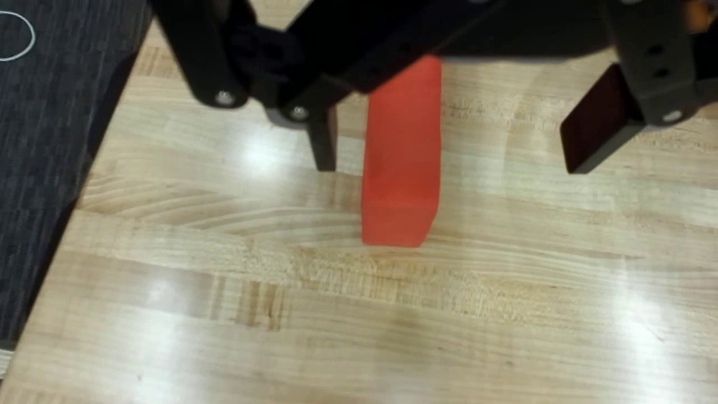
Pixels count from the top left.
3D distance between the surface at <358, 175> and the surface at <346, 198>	0.6 inches
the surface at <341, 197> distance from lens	9.4 inches
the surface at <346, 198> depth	9.4 inches
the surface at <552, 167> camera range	10.0 inches
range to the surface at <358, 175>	9.6 inches
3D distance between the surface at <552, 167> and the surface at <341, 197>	5.2 inches
